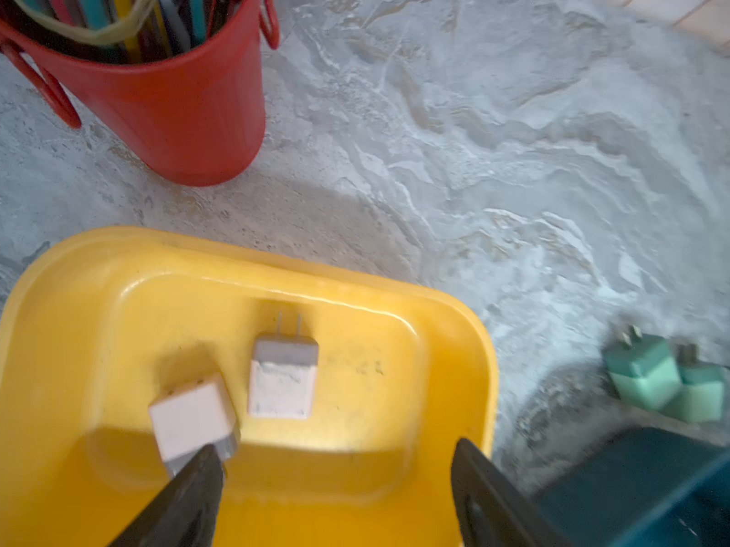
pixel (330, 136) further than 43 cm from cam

No.

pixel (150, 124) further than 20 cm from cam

No.

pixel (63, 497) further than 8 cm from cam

Yes.

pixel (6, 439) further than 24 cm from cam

No.

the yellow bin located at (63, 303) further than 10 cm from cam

Yes.

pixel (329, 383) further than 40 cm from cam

No.

